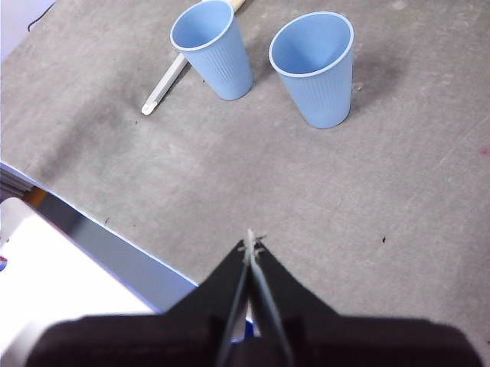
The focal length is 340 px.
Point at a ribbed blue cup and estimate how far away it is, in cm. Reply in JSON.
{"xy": [204, 34], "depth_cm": 45.2}
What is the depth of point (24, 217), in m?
0.530
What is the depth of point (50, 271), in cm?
46.6
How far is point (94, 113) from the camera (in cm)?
58.3
